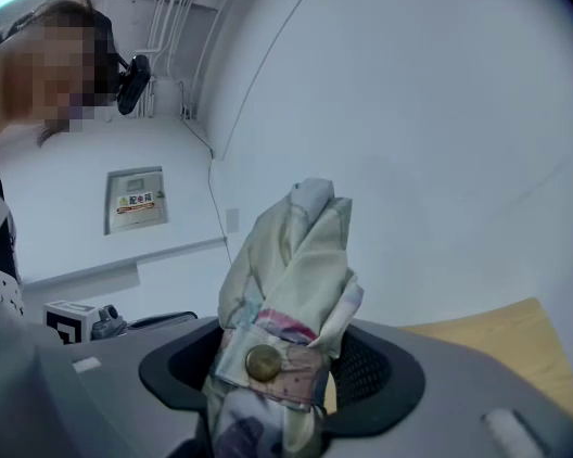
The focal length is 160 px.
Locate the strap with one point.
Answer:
(303,381)

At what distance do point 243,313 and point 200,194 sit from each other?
1397 mm

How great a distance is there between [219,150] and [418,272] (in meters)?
1.56

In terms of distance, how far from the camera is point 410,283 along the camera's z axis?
0.41 metres

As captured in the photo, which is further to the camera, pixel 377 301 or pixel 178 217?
pixel 178 217

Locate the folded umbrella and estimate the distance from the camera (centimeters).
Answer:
[293,274], 7.2 centimeters

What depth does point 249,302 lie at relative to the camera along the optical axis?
0.225 ft

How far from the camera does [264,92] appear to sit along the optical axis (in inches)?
30.35

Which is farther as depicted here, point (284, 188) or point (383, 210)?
point (284, 188)

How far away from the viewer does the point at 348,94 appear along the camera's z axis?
45.7 centimetres

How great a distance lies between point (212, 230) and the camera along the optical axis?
1.17m

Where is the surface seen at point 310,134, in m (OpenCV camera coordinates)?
(0.101, -0.385, 0.614)

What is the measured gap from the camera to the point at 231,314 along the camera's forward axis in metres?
0.07

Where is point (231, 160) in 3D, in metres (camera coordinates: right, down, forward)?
(-0.419, -0.539, 1.181)

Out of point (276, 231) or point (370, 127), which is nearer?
point (276, 231)

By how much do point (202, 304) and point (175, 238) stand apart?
1.643 ft

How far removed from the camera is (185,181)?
121.2 cm

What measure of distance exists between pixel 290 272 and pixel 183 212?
1.30 meters

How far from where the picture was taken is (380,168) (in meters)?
0.45
